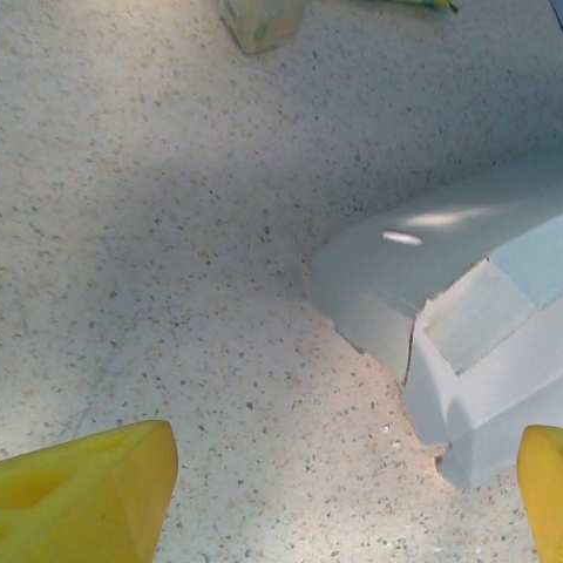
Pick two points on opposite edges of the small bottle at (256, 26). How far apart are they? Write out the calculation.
Actual span ≈ 4.6 cm
Edge pixels: (229, 26), (299, 26)
Apparent span = 299 − 229 = 70 px
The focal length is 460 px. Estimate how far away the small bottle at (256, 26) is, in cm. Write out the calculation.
Depth = focal length × actual span ÷ apparent span = 460 × 4.6 ÷ 70 = 30.2 cm
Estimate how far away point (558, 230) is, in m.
0.168
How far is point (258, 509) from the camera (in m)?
0.243
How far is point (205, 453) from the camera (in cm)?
24.3
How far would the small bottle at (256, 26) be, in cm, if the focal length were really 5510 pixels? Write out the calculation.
Depth = focal length × actual span ÷ apparent span = 5510 × 4.6 ÷ 70 = 362.1 cm
